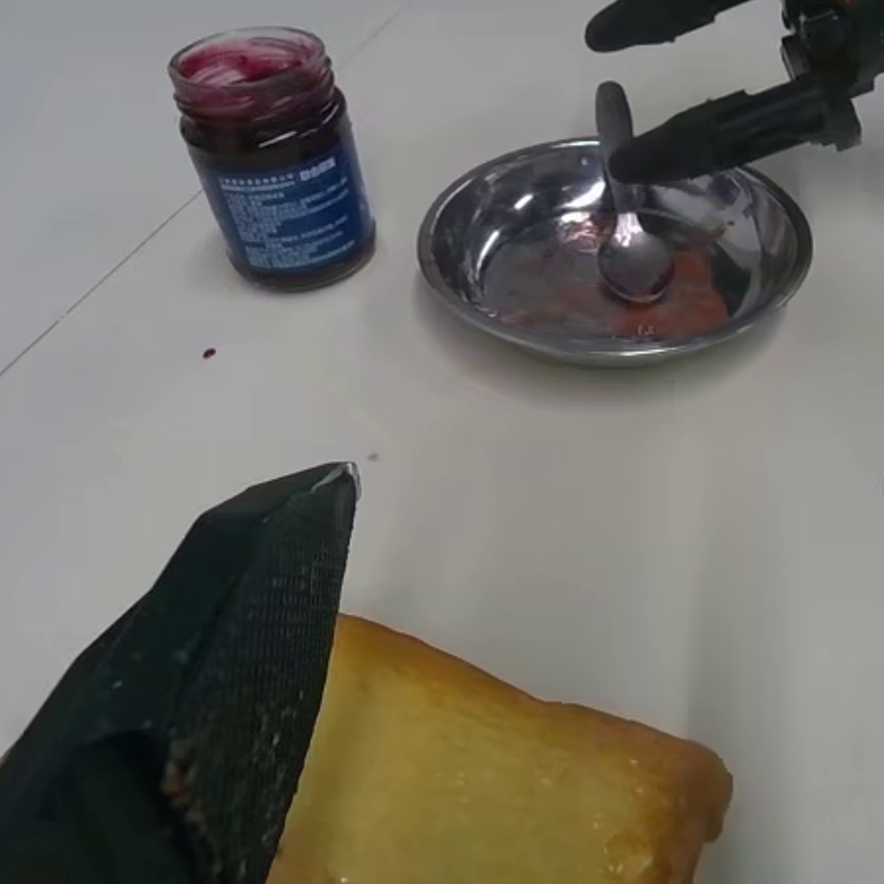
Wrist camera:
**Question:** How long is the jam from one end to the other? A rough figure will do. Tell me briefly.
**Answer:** Roughly 0.09 metres.

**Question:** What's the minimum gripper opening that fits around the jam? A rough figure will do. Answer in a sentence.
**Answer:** I'd put it at 0.05 metres.

